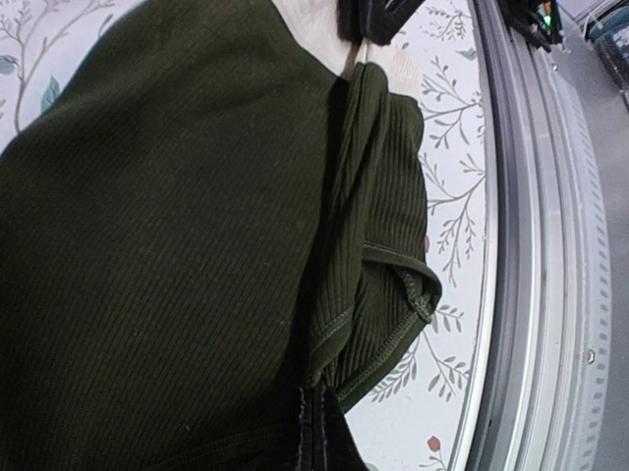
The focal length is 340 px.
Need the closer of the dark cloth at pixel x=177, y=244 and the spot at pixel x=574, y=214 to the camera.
the dark cloth at pixel x=177, y=244
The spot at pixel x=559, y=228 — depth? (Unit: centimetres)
18.2 centimetres
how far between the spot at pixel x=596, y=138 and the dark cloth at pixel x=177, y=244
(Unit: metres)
0.388 metres
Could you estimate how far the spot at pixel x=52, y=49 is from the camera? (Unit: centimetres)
10.2 centimetres
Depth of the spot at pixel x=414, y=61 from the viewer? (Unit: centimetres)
17.1 centimetres
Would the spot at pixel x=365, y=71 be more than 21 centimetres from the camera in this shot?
no
